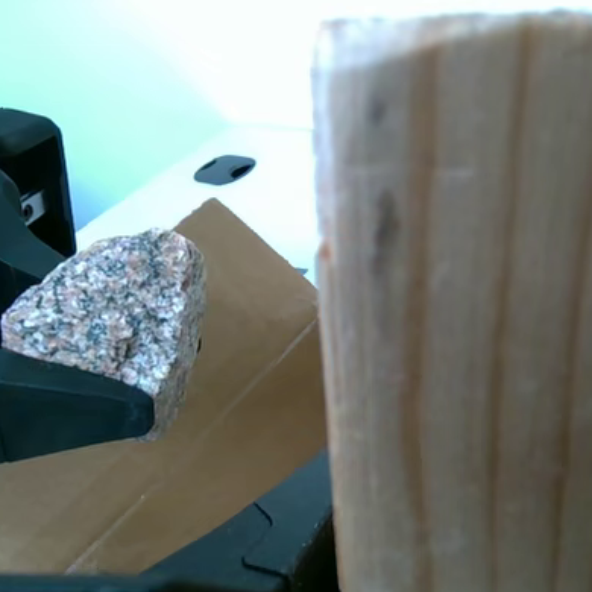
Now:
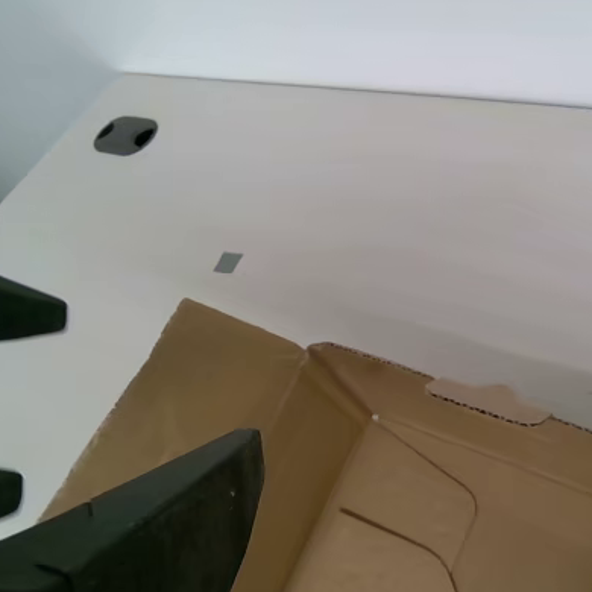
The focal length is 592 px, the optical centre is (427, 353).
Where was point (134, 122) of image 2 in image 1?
[234, 159]
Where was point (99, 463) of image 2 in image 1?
hidden
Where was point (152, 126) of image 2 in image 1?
[250, 163]
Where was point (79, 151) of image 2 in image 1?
[178, 181]
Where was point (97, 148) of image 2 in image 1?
[196, 178]
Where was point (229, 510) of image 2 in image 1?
on the gripper
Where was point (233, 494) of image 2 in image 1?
on the gripper
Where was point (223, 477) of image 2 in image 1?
on the gripper
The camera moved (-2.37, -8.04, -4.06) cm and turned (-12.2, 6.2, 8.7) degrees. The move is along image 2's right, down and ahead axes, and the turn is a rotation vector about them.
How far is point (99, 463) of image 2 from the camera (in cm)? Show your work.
Match in image 1: hidden, so can't triangulate
Depth by eye ≈ 24.9 cm
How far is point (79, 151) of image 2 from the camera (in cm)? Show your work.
Match in image 1: (178, 181)
Lens distortion: small
Without the rotation = (178, 181) rotated by (12.2, -6.2, -8.7) degrees = (35, 71)
Disparity in y = 71 − 151 = -80 px
Pixels from centre = 71 − 353 = -282 px
Depth = (focal length × move down − pixels from centre × move ahead) / disparity = (592 × (-8.04) − (-282) × (-4.06)) / (-80) = (-4759.68 − 1144.92) / (-80) = -5904.6 / (-80) = 73.8 cm
